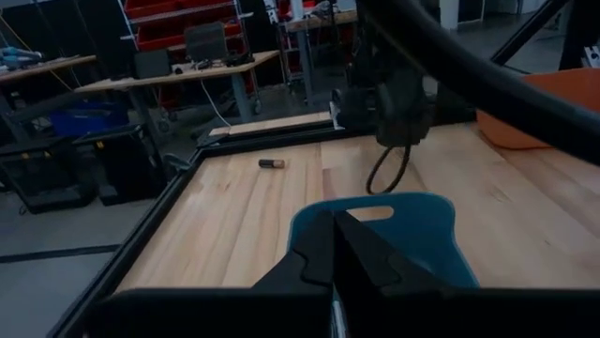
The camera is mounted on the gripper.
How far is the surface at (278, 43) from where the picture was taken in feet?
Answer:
Roughly 10.9 ft
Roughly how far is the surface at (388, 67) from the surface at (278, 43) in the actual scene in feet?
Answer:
Roughly 10.7 ft
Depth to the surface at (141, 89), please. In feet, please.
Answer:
Roughly 10.1 ft
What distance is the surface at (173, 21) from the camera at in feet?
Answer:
Roughly 11.2 ft
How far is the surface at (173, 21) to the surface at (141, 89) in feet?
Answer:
Roughly 3.1 ft
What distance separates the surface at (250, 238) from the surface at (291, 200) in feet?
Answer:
Roughly 0.3 ft
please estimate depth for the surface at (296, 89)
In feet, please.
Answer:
Roughly 12.4 ft
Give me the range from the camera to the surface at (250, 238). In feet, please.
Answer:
Roughly 1.3 ft
